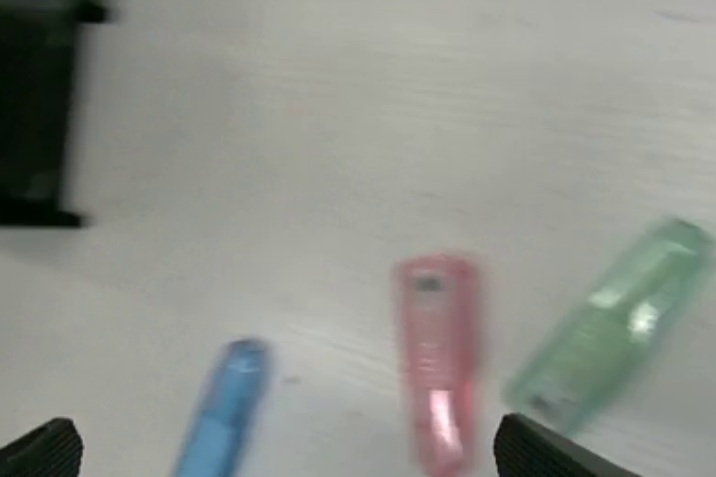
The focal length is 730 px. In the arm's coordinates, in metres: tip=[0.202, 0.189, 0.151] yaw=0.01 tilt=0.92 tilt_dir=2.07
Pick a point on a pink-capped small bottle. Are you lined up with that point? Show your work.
Pink-capped small bottle: pixel (436, 285)
Where the gripper would land if it went straight down: (490, 349)
Offset right in the image ≈ -0.022 m
Offset up in the image ≈ 0.023 m
Image right, in the arm's axes = (cos(yaw), sin(yaw)) = (cos(0.01), sin(0.01)) = (1.000, 0.010)
Image up, in the arm's axes = (-sin(yaw), cos(yaw)) = (-0.010, 1.000)
Move = offset right × image right + offset up × image up = -0.022 × (1.000, 0.010) + 0.023 × (-0.010, 1.000) = (-0.022, 0.023) m
Target = tip + move = (0.202, 0.189) + (-0.022, 0.023) = (0.180, 0.212) m
Distance to move = √((-0.022)² + 0.023²) = 0.032 m
Lined up (within 0.02 m)? 0.032 ≥ 0.02, so no
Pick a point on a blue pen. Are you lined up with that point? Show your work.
Blue pen: pixel (219, 430)
Where the gripper would land if it went straight down: (490, 349)
Offset right in the image ≈ -0.115 m
Offset up in the image ≈ -0.042 m
Image right, in the arm's axes = (cos(yaw), sin(yaw)) = (cos(0.01), sin(0.01)) = (1.000, 0.010)
Image up, in the arm's axes = (-sin(yaw), cos(yaw)) = (-0.010, 1.000)
Move = offset right × image right + offset up × image up = -0.115 × (1.000, 0.010) + (-0.042) × (-0.010, 1.000) = (-0.115, -0.043) m
Target = tip + move = (0.202, 0.189) + (-0.115, -0.043) = (0.087, 0.146) m
Distance to move = √((-0.115)² + (-0.043)²) = 0.123 m
Lined up (within 0.02 m)? 0.123 ≥ 0.02, so no
